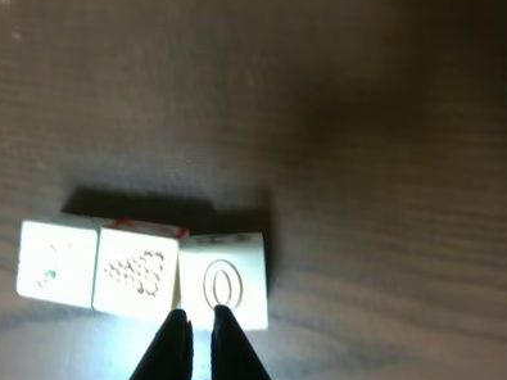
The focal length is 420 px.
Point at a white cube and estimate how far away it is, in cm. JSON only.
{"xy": [58, 244], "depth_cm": 15.5}
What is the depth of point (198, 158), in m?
0.176
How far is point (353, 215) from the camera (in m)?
0.168
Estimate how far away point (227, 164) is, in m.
0.174
